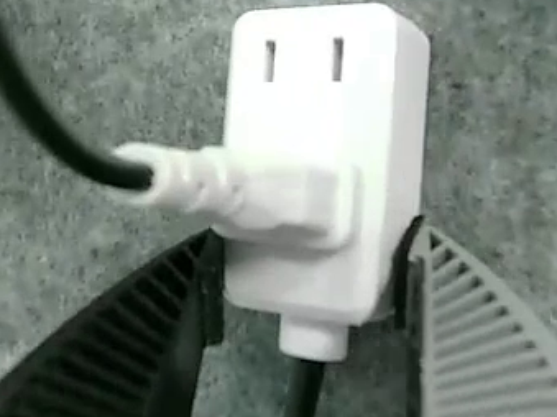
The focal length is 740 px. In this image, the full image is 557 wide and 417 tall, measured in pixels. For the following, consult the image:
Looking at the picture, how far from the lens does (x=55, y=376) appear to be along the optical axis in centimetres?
9.3

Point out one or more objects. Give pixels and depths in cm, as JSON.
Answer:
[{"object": "white plug", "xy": [243, 191], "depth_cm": 10.0}, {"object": "white outlet socket", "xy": [327, 155], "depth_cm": 10.9}]

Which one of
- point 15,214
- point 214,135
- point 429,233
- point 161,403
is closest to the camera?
point 161,403

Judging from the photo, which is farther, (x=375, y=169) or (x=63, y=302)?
(x=63, y=302)

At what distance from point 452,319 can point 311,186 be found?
0.085 feet

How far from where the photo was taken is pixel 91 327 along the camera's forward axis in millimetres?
101

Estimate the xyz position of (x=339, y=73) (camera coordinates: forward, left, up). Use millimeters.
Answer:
(108, -9, 20)

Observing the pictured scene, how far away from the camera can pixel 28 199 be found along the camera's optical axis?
0.549 ft

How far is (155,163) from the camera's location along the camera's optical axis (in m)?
0.090

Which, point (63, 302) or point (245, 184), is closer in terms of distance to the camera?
point (245, 184)

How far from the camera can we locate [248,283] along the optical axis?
0.388 feet

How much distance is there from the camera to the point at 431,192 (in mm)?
124

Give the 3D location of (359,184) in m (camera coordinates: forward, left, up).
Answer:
(0.107, -0.012, 0.003)

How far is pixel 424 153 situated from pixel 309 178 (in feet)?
0.093

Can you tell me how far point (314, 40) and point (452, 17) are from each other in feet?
0.090

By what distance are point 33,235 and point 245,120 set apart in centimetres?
7.4

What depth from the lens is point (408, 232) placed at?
0.383ft

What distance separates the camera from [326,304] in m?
0.112
